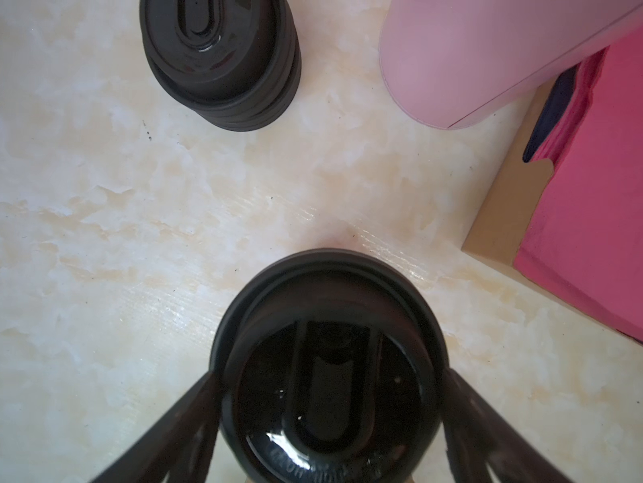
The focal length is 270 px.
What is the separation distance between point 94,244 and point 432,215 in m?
0.259

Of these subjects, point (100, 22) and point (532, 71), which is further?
point (100, 22)

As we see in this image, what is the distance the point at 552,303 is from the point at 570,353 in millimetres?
43

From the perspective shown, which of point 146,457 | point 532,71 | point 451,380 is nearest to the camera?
point 146,457

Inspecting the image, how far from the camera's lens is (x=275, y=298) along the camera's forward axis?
0.296 ft

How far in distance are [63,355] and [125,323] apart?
53 millimetres

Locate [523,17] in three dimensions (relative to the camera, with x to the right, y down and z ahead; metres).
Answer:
(0.075, -0.077, 0.096)

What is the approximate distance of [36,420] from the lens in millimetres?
220

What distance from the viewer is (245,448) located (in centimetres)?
9.1

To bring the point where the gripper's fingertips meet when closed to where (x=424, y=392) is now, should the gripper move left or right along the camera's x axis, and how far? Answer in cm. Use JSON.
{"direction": "right", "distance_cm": 3.1}

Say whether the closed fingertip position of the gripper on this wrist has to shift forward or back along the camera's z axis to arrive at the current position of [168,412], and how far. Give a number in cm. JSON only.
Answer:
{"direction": "back", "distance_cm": 1.8}

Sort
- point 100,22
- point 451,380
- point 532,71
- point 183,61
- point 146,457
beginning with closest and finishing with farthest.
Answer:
point 146,457, point 451,380, point 532,71, point 183,61, point 100,22

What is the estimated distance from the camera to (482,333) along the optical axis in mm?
216

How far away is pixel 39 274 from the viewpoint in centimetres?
20.9

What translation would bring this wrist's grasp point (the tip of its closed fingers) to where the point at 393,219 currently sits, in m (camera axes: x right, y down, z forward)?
(0.054, -0.064, 0.110)

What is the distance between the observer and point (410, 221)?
0.680 ft

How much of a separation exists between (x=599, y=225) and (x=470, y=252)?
0.070 meters

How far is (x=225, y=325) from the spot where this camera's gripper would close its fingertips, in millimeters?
42

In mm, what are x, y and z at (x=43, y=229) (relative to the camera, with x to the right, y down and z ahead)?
(-209, -9, 206)

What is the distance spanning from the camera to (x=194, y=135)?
0.656 ft

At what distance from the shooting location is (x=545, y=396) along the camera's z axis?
22.2 cm

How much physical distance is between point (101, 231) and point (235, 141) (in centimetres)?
12.0

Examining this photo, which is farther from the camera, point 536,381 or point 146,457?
point 536,381

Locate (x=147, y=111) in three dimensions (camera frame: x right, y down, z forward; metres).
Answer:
(-0.128, -0.089, 0.198)

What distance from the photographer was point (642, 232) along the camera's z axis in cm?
15.9

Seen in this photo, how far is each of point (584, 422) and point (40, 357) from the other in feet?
1.445

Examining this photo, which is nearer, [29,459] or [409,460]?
[409,460]
